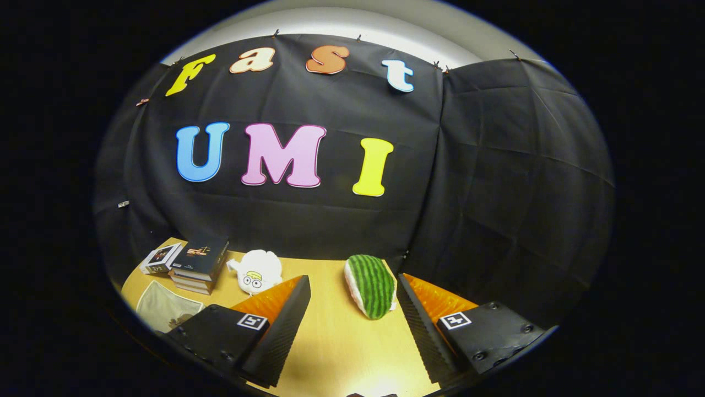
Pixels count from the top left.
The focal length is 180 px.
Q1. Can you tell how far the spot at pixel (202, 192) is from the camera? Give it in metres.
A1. 0.610 m

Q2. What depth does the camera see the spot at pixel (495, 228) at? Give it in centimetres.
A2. 59.0 cm

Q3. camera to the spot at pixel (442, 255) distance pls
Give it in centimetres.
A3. 85.3 cm

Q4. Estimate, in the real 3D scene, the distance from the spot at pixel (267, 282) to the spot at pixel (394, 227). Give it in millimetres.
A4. 718 mm

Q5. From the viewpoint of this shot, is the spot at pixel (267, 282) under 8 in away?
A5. no

